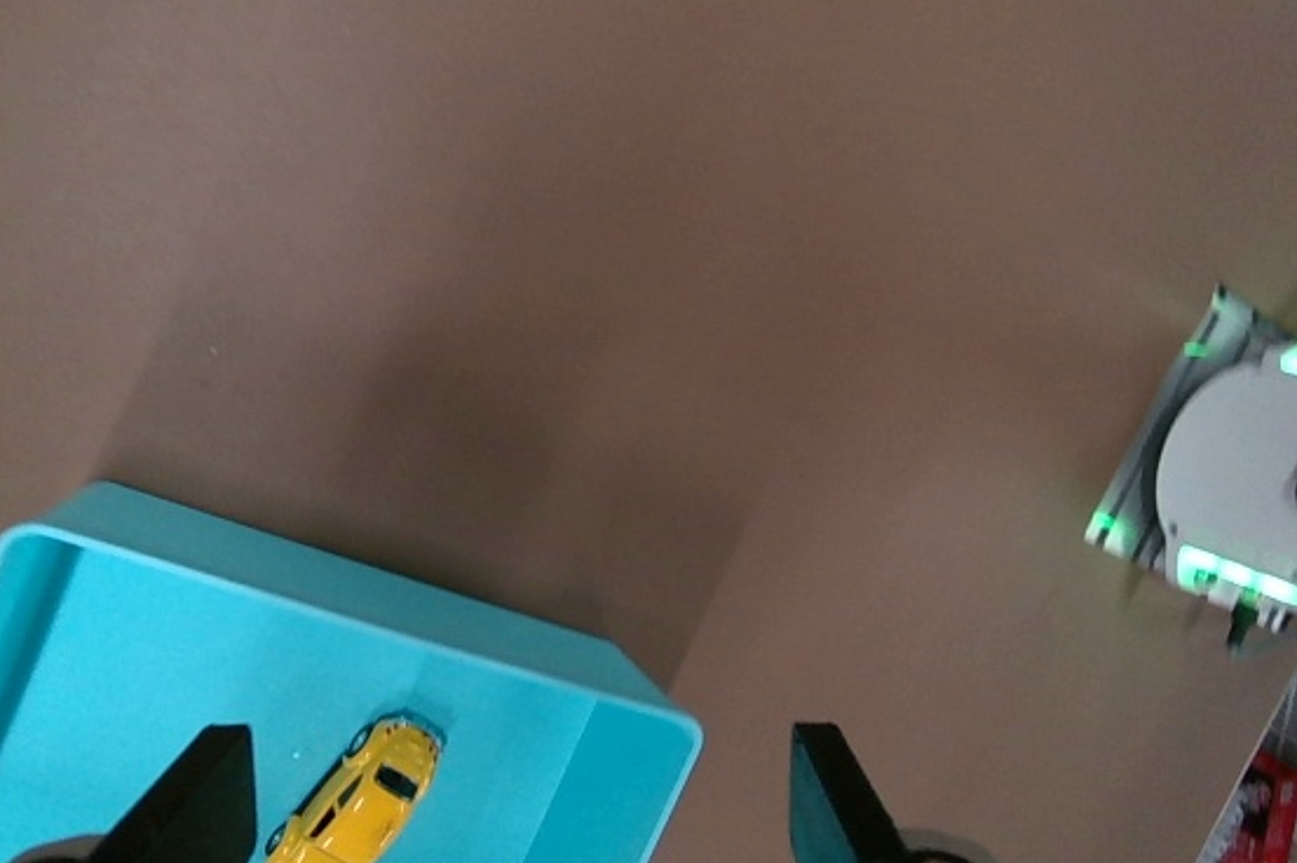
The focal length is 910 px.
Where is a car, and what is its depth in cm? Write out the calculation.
Position in the image: (357, 807)
Edges: (324, 779), (394, 838)
Size in the image = √((394 - 324)² + (838 - 779)²) = 92 px
Real size ≈ 4.8 cm
Depth = focal length · real size / size in the image = 910 · 4.8 / 92 = 47.5 cm
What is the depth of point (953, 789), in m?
0.63
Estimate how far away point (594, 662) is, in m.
0.47
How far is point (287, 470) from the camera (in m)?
0.46
